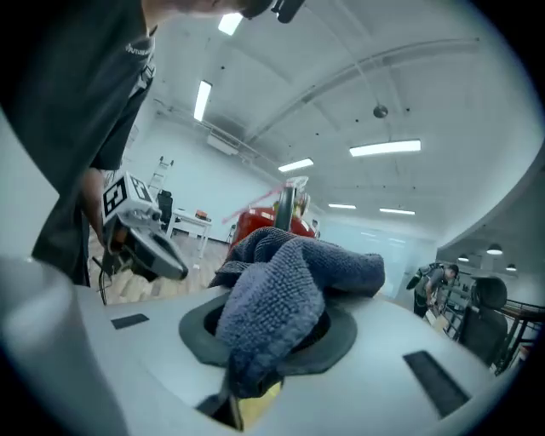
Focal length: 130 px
**Question:** Judge whether the surface at (343, 154) lies more than 600 centimetres away from the camera. Return a boolean.
**Answer:** False

**Question:** Which one's nearer, the surface at (234, 114) or the surface at (346, 192)? Tell me briefly.
**Answer:** The surface at (234, 114) is closer to the camera.

**Question:** Is the surface at (379, 135) set back farther from the camera than the surface at (168, 117)? Return a boolean.
**Answer:** False

